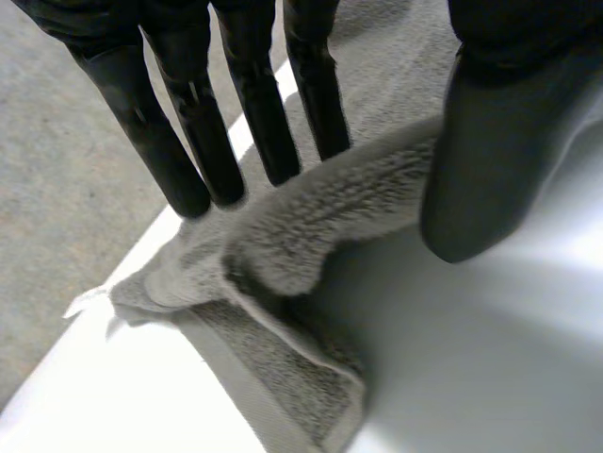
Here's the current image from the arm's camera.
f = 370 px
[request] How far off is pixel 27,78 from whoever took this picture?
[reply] Maybe 52.3 centimeters.
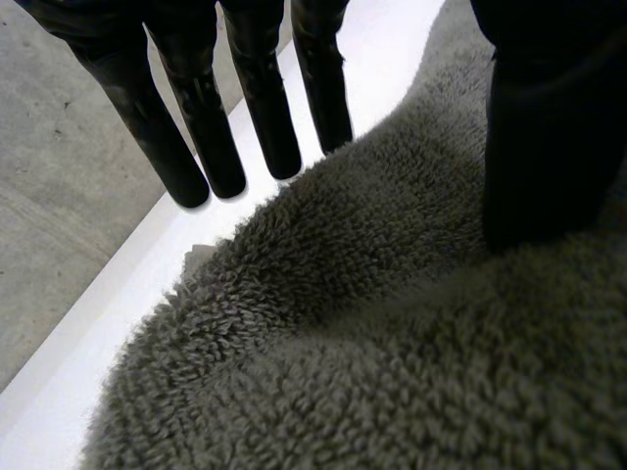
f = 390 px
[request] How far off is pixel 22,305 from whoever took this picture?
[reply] Maybe 47.5 centimeters.
